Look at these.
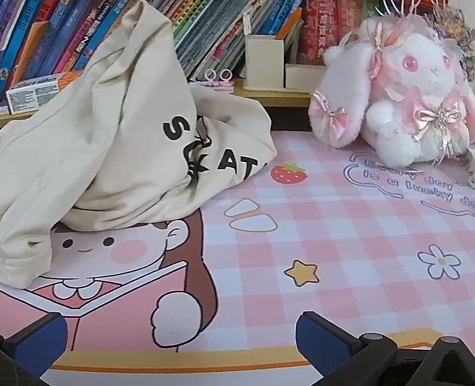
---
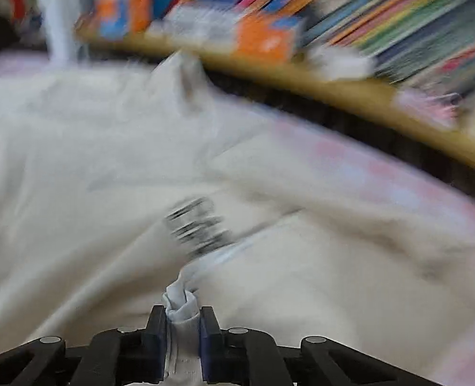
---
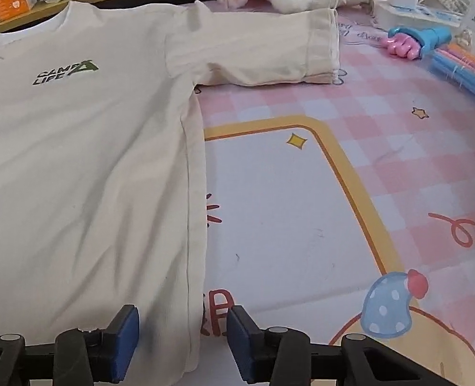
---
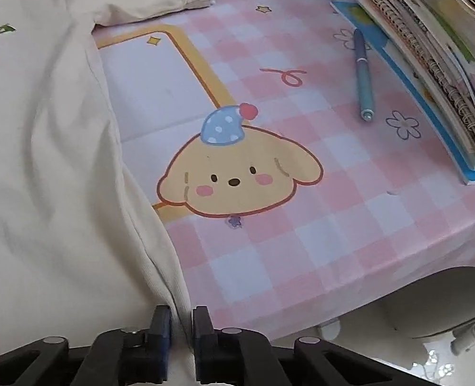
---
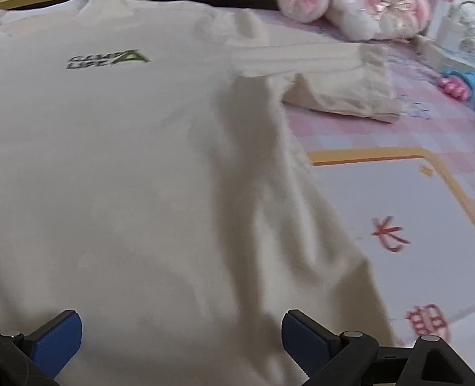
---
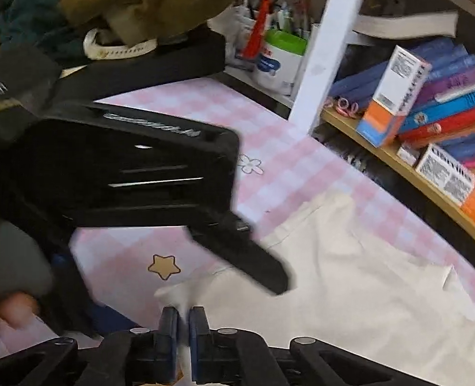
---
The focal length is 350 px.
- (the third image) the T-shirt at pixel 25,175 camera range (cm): 23.0
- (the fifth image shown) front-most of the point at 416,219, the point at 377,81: point at 416,219
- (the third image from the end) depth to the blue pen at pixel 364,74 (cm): 27.5
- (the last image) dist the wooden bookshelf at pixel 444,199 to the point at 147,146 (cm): 47.0
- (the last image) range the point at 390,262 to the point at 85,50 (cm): 49.9
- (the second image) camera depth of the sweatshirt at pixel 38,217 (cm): 23.6
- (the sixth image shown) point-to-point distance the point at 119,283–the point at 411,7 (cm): 62.6
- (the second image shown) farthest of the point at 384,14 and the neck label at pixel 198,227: point at 384,14
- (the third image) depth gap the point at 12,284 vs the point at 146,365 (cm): 4.0
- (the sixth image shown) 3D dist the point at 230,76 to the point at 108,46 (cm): 24.8
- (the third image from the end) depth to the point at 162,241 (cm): 16.2
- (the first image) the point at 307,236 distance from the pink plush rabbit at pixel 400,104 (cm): 20.0
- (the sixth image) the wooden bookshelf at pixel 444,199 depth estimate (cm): 44.5
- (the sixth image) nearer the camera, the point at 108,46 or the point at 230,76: point at 108,46
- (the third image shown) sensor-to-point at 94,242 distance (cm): 18.3
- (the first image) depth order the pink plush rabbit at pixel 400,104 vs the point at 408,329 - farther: pink plush rabbit at pixel 400,104
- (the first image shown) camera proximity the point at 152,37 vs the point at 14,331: point at 14,331
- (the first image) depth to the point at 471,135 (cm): 39.8
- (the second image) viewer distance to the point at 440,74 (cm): 32.3
